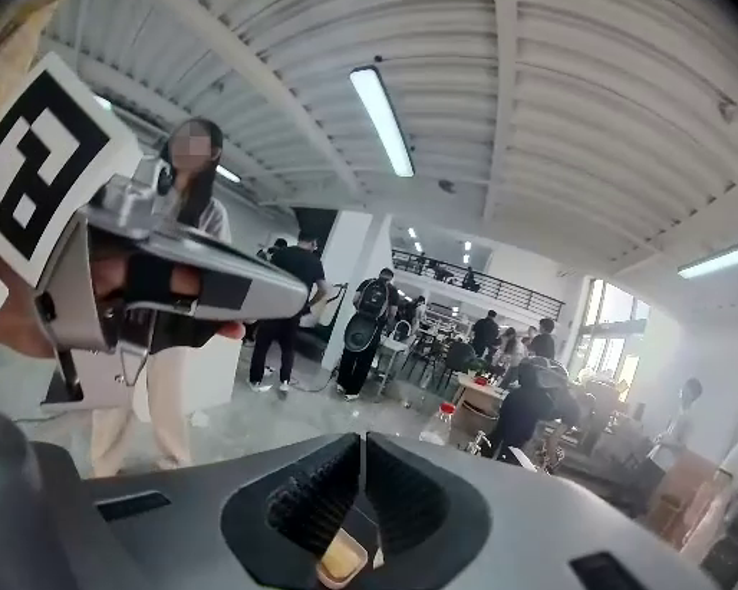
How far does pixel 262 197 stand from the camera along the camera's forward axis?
15.502 ft

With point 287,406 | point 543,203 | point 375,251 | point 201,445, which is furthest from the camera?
point 375,251

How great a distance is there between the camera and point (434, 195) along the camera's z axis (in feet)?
10.485

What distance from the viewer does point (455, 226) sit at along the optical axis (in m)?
3.264

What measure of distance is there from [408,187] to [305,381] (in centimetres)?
319.8

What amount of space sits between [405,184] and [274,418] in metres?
3.447

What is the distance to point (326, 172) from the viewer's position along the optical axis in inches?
138.10

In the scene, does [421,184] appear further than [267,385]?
Yes

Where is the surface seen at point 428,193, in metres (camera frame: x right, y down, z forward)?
(0.896, -1.553, 3.173)

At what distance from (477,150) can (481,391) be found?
266.3 centimetres

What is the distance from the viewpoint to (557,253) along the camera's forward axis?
2612 millimetres

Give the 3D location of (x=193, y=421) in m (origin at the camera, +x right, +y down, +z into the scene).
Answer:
(-1.262, 0.863, 1.122)

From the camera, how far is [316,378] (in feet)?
9.619

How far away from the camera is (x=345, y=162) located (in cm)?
305.6

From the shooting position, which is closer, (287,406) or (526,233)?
(287,406)

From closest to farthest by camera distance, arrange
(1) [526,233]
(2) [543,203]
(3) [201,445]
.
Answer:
(3) [201,445], (2) [543,203], (1) [526,233]

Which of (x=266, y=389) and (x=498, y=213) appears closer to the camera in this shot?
(x=266, y=389)

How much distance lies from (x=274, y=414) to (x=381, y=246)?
312.0 centimetres

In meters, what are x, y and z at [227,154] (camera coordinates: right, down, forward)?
(-2.539, -2.685, 3.316)

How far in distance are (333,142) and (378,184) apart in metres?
1.013

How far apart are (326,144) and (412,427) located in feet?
12.558

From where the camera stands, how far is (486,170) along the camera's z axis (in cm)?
220.8

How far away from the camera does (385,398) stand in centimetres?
303.4
